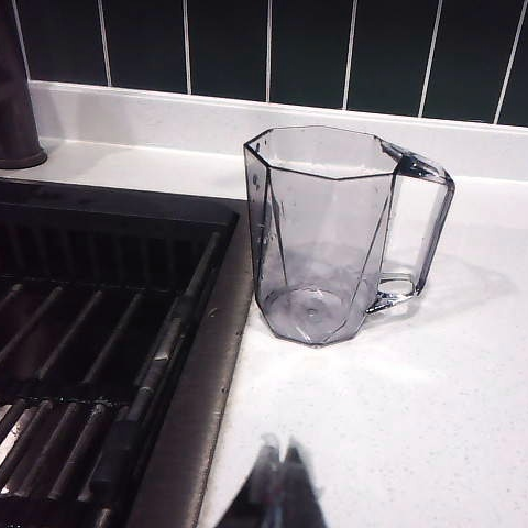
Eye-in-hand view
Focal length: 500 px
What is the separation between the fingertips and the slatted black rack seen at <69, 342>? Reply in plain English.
Straight-line range from the fingertips to the slatted black rack seen at <69, 342>: 31.6 centimeters.

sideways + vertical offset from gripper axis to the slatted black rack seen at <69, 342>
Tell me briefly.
Move 18.0 centimeters to the left and 15.4 centimeters down.

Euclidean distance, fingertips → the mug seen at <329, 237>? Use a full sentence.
From the end effector fingertips to the mug seen at <329, 237> it is 14.7 centimeters.

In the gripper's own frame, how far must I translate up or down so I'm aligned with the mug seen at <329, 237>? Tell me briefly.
It's 3.0 centimeters down in the gripper's frame.

